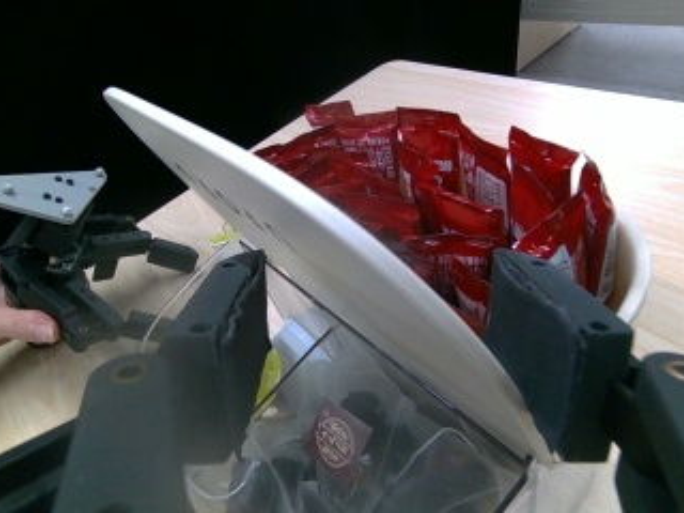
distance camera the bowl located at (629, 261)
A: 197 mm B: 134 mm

B

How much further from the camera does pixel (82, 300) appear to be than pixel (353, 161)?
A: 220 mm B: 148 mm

B

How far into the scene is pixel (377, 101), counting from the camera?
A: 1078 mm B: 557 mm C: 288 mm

B

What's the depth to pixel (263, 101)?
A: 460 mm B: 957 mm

B

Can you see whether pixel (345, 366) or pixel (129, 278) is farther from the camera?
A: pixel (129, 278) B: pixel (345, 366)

A

